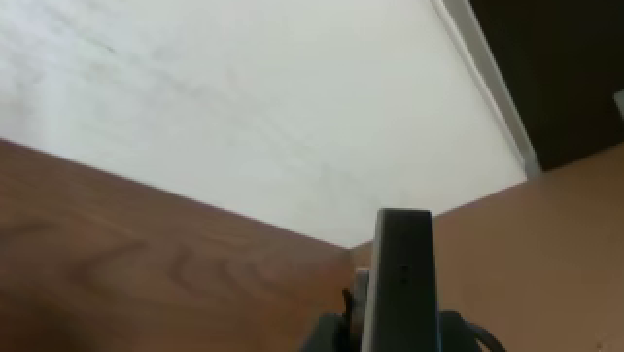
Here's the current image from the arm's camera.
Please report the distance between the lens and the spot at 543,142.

About 98 cm

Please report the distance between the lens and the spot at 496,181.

About 105 cm

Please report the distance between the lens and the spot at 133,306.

About 61 cm

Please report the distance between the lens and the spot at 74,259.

About 57 cm

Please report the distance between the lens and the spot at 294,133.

About 67 cm

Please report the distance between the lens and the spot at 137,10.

About 43 cm

